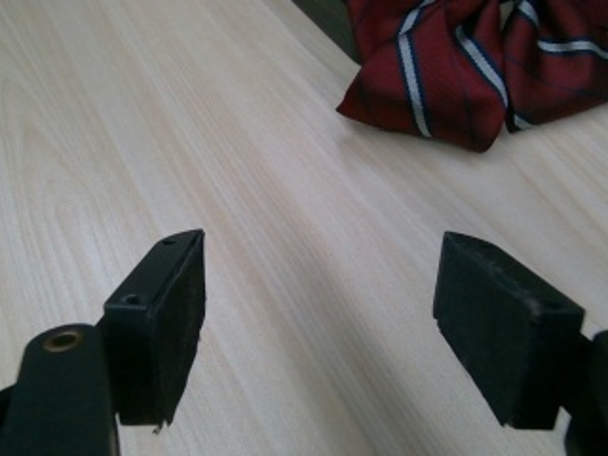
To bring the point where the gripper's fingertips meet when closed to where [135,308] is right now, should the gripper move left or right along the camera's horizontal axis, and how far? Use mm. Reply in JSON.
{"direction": "left", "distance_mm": 30}

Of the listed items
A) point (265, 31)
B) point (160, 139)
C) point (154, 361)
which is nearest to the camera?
point (154, 361)

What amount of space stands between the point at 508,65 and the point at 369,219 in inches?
3.38

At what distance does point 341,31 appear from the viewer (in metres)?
0.22

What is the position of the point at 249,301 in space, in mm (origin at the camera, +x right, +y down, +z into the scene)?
(-22, 30, 167)

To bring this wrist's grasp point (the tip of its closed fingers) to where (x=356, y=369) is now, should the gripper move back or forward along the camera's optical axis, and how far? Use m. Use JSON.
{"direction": "forward", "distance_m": 0.042}

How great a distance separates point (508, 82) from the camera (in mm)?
176

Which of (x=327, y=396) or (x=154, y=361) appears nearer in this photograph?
(x=154, y=361)

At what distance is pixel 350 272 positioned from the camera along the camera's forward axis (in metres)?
0.17

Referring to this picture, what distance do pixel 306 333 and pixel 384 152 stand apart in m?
0.09

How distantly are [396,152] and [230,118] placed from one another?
0.08 meters

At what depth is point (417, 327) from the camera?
0.522 feet

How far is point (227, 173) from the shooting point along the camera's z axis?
0.19 m

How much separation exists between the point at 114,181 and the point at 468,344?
16.9cm

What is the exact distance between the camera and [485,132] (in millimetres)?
172

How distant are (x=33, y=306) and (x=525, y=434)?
194 mm

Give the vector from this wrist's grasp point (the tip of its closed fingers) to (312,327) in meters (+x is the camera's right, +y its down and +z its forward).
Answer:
(0.001, 0.030, 0.049)

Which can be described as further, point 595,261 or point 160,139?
point 160,139

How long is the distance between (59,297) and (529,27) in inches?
9.03

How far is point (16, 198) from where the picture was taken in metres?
0.19

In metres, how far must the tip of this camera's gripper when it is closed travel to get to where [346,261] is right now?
0.06

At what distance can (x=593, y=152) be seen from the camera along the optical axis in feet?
0.60

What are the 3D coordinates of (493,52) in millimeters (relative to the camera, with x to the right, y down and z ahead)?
(78, -73, 175)

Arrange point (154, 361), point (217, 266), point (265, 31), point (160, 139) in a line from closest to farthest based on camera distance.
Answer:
point (154, 361), point (217, 266), point (160, 139), point (265, 31)

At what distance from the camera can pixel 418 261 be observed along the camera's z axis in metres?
0.17

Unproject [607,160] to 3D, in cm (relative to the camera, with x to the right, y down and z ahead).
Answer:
(12.8, -2.9, 18.1)
